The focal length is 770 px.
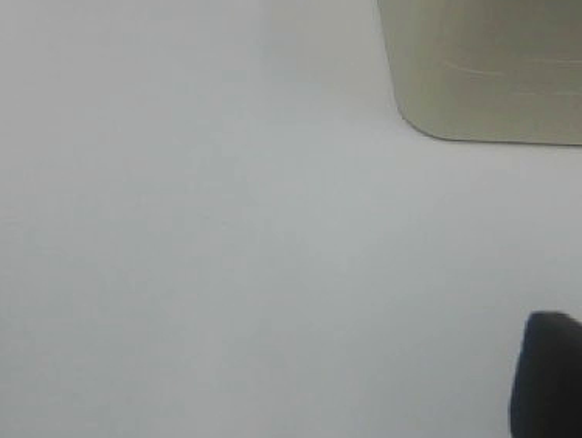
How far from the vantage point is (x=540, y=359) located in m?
0.12

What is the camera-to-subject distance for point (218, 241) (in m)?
0.41

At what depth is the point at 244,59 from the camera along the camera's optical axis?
1.637 feet

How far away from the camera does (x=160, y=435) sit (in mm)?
352

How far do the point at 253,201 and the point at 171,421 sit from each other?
13.1 cm

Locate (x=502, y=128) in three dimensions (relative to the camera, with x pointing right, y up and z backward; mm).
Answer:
(124, 54, -465)

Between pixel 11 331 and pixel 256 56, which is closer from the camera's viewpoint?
pixel 11 331

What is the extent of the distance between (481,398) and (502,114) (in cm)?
16.5

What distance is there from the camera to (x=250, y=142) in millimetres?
458

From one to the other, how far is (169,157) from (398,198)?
0.436 feet

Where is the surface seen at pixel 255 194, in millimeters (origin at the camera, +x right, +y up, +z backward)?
(-20, 14, -436)

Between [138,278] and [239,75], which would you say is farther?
[239,75]

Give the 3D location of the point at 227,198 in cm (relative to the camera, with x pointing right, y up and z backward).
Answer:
(-3.6, 1.2, -43.2)

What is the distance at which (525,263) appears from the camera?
429mm

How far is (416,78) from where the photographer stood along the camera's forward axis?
0.45 metres

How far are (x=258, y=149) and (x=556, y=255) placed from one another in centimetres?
17.5

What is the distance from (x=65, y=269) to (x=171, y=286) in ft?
0.18

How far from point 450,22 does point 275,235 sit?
5.70 inches

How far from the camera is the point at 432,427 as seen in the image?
1.211ft

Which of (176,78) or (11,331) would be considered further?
(176,78)

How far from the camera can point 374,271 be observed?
1.361ft
